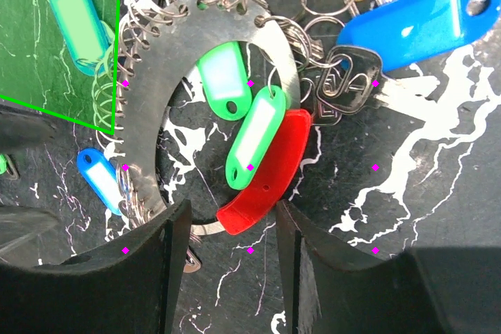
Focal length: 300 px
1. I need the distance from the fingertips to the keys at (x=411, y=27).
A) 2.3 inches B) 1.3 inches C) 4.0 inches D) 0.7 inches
C
